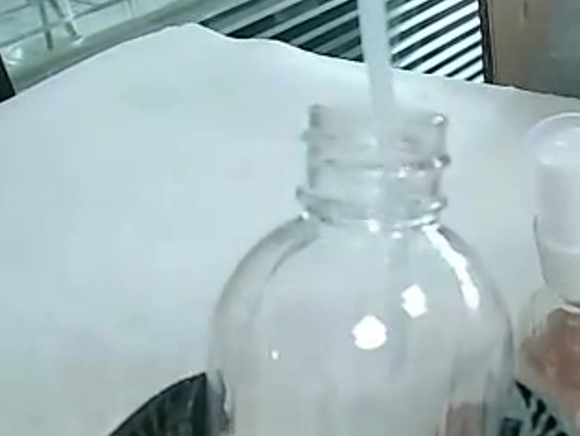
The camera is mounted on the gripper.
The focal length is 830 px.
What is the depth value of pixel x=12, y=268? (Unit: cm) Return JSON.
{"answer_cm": 46.6}
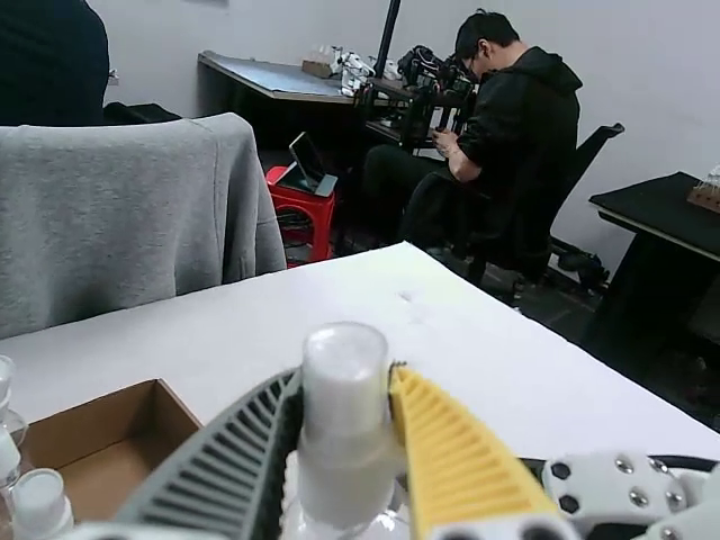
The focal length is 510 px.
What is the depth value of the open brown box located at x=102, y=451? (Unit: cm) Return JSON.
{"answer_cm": 39.5}
